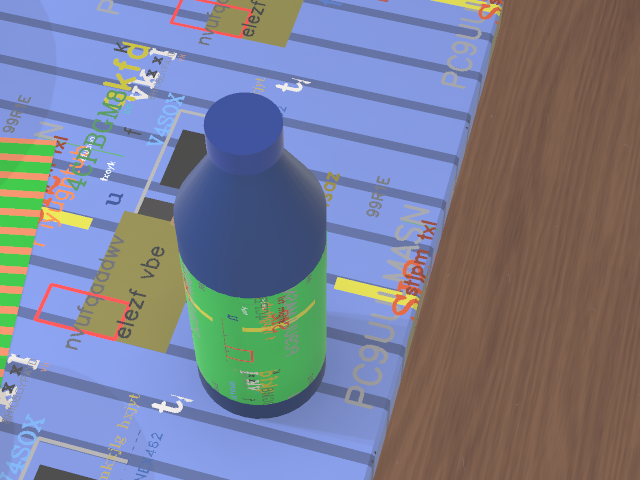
how much deeper in the frame is pixel (167, 417) than the bottle seen at (254, 262)
1: 17.5 cm 2: 11.2 cm
2: 11.2 cm
Would you say pixel (252, 350) sits under 100 cm away from the camera?
1: Yes 2: No
1: Yes
Estimate the distance that separates the bottle seen at (254, 262) and pixel (171, 255).
1: 17.1 cm 2: 25.5 cm 3: 11.5 cm 4: 7.7 cm
1: 17.1 cm
How far away does pixel (22, 317) sit from the point where this was shot?
1: 25.3 cm 2: 113.2 cm 3: 68.7 cm 4: 41.7 cm
3: 68.7 cm
Could you work out the distance between pixel (252, 350) and pixel (22, 317)?
1: 5.8 cm 2: 23.9 cm 3: 9.3 cm 4: 14.9 cm
4: 14.9 cm
